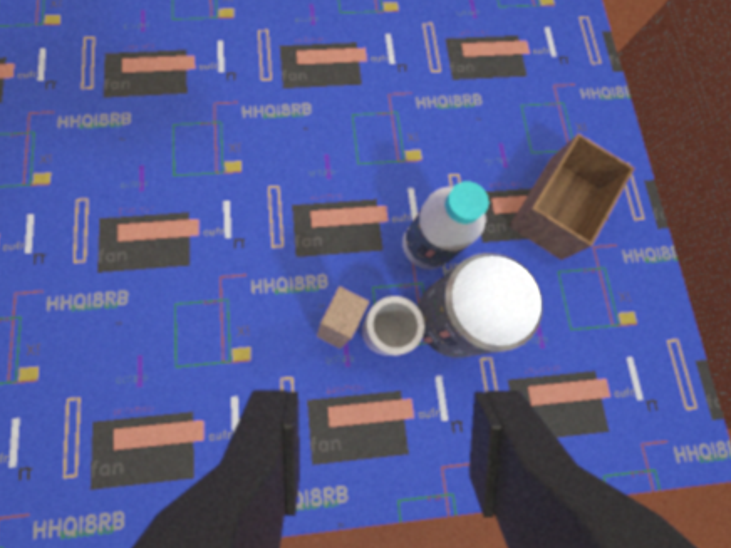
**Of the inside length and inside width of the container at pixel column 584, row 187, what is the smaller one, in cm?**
5.6

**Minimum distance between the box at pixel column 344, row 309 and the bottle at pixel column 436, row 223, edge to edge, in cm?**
8.0

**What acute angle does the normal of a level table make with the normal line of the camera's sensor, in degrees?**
14

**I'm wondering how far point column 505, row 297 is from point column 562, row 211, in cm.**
18.8

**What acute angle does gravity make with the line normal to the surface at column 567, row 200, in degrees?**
0

